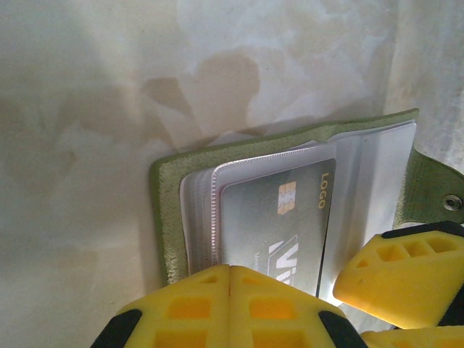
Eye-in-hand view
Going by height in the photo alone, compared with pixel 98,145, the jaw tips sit lower.
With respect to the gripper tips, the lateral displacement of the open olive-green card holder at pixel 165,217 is 0.7 inches left.
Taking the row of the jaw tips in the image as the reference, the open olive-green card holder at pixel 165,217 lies above it.
